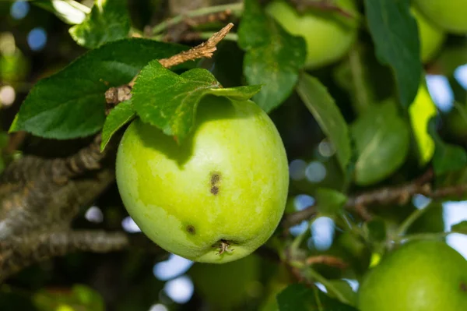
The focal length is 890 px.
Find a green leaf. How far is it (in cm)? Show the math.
Position in the image: (85, 90)
Edge pixels: (10, 130), (177, 44)
Apparent span = √((177 − 10)² + (130 − 44)²) = 188 px
True span ≈ 8.4 cm
Depth = focal length × true span / apparent span = 890 × 8.4 / 188 = 39.8 cm
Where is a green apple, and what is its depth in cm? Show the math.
Position in the image: (206, 182)
Edge pixels: (121, 195), (287, 168)
Apparent span = √((287 − 121)² + (195 − 168)²) = 168 px
True span ≈ 6.7 cm
Depth = focal length × true span / apparent span = 890 × 6.7 / 168 = 35.5 cm
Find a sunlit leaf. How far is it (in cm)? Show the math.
Position in the image: (178, 97)
Edge pixels: (131, 100), (259, 89)
Apparent span = √((259 − 131)² + (100 − 89)²) = 128 px
True span ≈ 4.8 cm
Depth = focal length × true span / apparent span = 890 × 4.8 / 128 = 33.4 cm
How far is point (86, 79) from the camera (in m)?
0.400
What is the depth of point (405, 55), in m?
0.469
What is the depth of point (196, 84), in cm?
34.3
